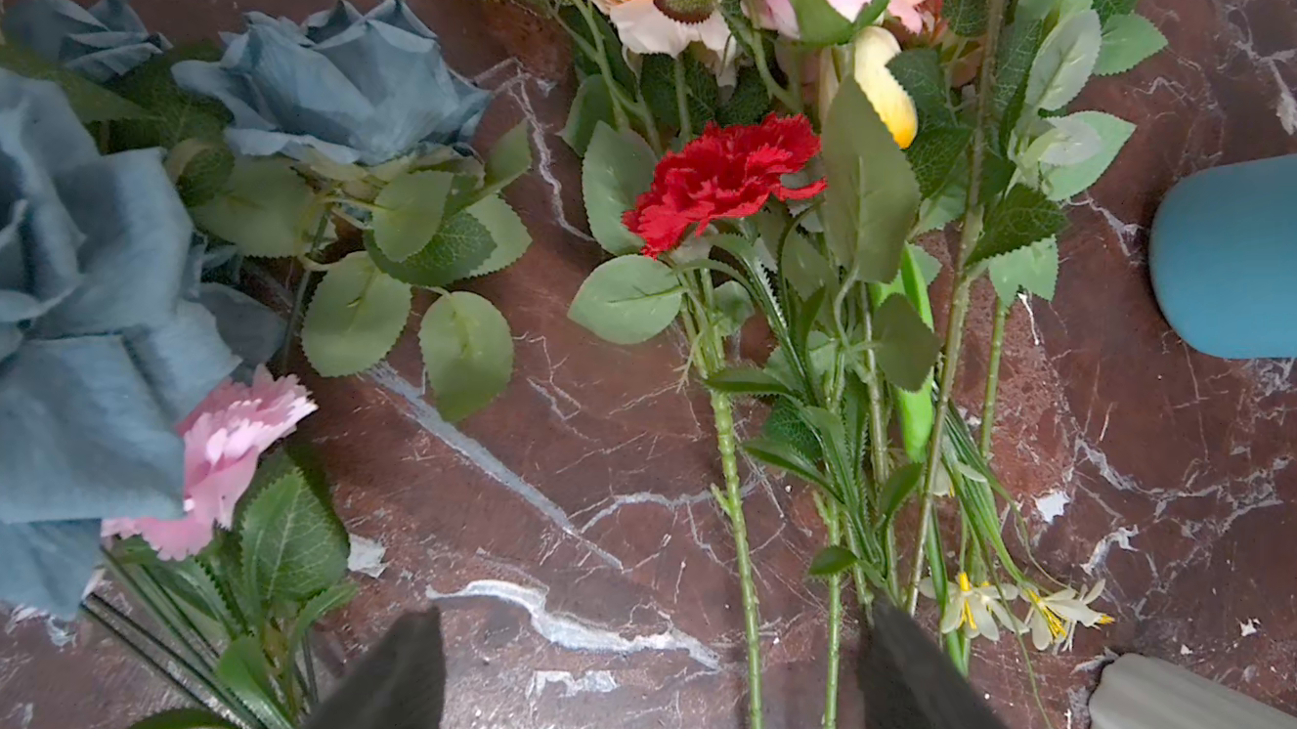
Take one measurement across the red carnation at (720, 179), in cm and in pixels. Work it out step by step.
Physical size ≈ 2.9 cm
Endpoints: (702, 133), (735, 217)
Apparent size = √((735 - 702)² + (217 - 133)²) = 90 px
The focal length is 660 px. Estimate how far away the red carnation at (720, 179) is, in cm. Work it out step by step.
Depth = focal length × physical size / apparent size = 660 × 2.9 / 90 = 21.3 cm
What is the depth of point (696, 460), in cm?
28.8
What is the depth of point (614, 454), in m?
0.278
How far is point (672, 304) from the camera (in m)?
0.254
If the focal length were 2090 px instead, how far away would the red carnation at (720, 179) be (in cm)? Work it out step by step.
Depth = focal length × physical size / apparent size = 2090 × 2.9 / 90 = 67.3 cm
